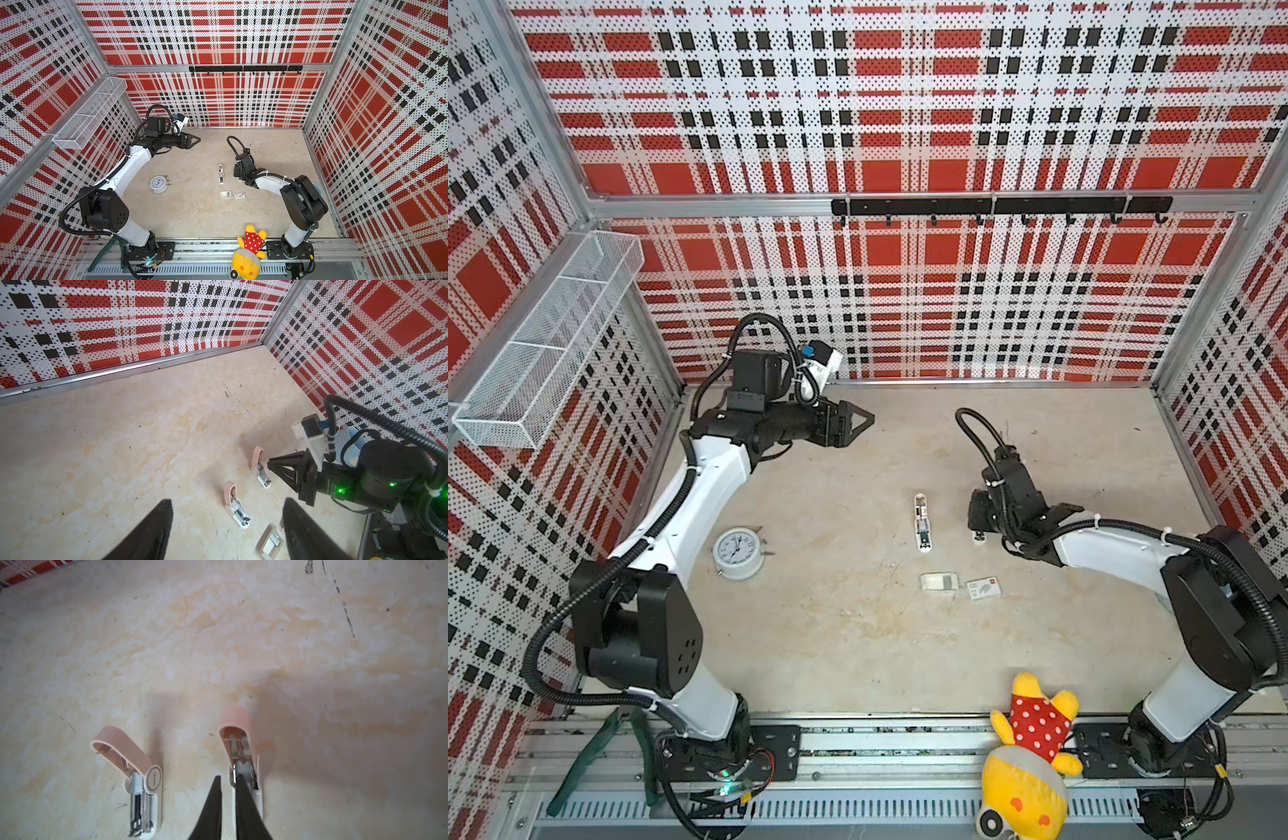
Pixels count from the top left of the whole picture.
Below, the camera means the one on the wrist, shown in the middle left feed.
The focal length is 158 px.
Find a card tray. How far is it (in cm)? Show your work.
Position in the image: (264, 541)
Opposite edges: (261, 537), (280, 548)
Size in pixels = √((280 - 261)² + (548 - 537)²) = 22 px
Actual size ≈ 4.9 cm
Distance = focal length · actual size / size in pixels = 158 · 4.9 / 22 = 35.2 cm
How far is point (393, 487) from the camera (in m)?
0.20
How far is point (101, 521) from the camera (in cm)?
26.2
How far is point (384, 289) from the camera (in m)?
0.49
